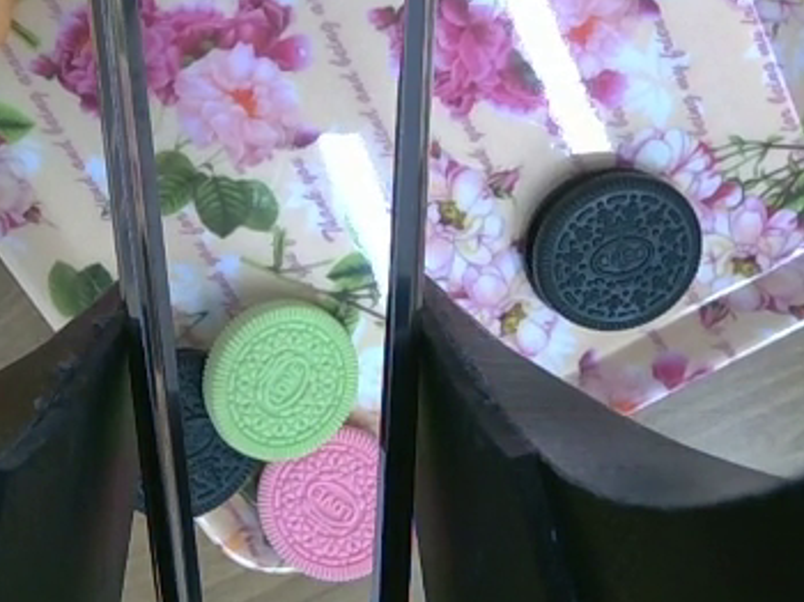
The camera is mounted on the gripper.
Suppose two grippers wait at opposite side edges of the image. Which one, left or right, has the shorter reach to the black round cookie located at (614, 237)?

right

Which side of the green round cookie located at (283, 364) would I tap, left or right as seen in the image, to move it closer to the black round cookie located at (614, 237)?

left

